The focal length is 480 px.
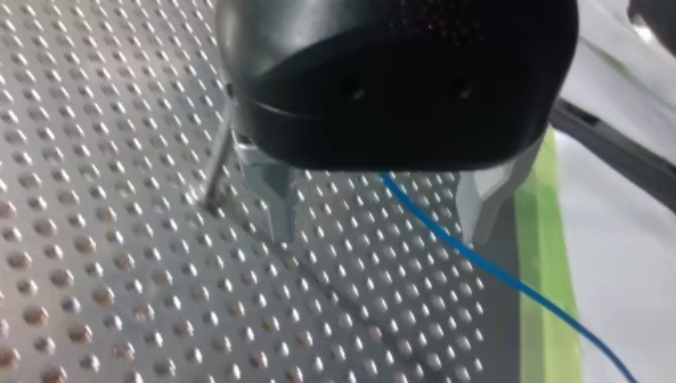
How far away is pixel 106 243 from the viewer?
248 mm

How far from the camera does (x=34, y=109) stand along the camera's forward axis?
0.893 feet

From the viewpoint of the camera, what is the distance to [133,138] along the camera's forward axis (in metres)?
0.289

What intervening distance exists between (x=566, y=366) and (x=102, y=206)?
0.311 metres

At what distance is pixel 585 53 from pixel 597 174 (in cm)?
27.4

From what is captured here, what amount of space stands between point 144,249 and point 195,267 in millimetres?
27

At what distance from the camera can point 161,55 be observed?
1.109 feet

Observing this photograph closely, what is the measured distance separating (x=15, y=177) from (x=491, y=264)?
0.995ft

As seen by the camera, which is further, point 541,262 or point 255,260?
point 541,262

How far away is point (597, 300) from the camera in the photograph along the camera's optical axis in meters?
0.386

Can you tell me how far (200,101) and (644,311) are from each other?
389mm

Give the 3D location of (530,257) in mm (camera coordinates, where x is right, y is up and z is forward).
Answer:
(146, -40, 381)

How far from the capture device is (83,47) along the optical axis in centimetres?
31.1

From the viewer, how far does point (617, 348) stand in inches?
14.37

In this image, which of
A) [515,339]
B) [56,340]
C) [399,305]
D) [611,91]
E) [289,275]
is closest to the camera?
[56,340]

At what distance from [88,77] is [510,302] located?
0.316 meters

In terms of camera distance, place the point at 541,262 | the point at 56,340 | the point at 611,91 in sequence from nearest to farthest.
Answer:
the point at 56,340, the point at 541,262, the point at 611,91

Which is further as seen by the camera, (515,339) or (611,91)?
(611,91)

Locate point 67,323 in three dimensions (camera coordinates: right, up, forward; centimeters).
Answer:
(-12.5, -5.3, 22.1)

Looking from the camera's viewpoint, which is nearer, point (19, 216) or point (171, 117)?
point (19, 216)

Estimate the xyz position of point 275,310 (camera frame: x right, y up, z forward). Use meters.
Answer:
(-0.038, -0.057, 0.266)

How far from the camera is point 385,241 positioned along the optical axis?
0.326 meters

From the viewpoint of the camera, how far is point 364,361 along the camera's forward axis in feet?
0.889
